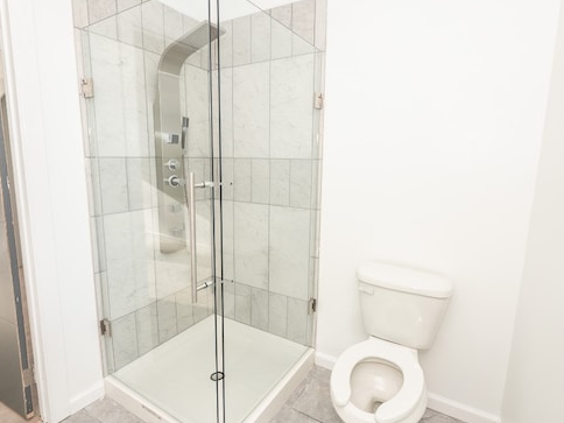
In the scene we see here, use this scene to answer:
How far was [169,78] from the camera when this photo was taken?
1.60 metres

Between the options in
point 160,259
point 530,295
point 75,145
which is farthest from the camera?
point 160,259

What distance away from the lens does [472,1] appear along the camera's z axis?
1.46 meters

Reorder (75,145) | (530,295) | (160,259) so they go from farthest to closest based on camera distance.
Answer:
(160,259) > (75,145) > (530,295)

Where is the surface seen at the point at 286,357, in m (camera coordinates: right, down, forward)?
(0.02, 0.91, 2.03)

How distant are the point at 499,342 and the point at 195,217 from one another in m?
1.59

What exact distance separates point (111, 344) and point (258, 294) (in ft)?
2.86

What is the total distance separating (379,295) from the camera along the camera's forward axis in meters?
1.65

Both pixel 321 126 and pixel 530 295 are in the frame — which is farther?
pixel 321 126

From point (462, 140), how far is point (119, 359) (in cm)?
218

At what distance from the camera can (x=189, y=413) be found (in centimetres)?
157

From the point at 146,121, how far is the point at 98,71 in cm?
32

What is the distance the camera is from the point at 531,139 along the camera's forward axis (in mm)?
1424

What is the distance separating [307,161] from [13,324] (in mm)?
1725

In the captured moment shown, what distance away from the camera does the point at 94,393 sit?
178 cm

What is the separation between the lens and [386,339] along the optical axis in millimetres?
1669

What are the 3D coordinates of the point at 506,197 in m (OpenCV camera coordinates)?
(1.04, -0.06, 1.50)

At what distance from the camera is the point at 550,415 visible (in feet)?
3.11

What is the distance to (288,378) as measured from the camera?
188 cm

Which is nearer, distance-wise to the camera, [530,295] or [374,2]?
[530,295]

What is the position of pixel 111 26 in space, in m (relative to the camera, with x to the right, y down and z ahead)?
(-0.86, -0.93, 1.62)

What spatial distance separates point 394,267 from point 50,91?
1.87 metres

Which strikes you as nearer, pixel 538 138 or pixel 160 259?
pixel 538 138
